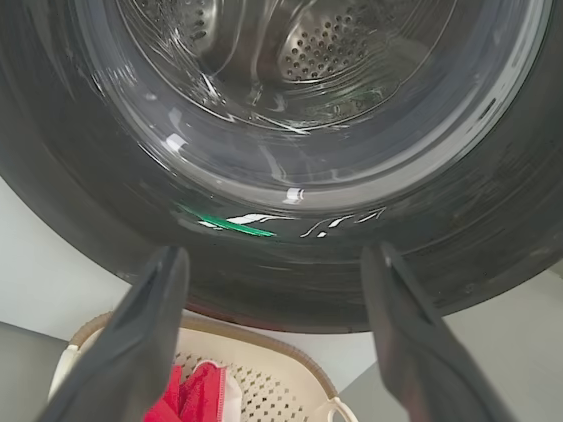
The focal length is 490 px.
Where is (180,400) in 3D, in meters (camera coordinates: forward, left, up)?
(0.467, 0.095, -0.177)

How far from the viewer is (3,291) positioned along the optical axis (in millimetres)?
483

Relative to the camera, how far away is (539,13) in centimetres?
31.3

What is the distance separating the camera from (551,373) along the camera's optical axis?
1104 millimetres

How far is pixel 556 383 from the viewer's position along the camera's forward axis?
1086mm

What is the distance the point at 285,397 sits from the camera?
532 millimetres

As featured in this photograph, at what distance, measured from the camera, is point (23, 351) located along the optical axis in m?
0.504

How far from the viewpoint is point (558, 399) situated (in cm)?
105.3

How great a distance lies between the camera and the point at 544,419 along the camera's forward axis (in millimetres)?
976

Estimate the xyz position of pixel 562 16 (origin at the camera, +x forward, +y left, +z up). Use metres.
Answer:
(0.307, -0.181, 0.126)

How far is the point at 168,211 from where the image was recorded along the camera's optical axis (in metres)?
0.383
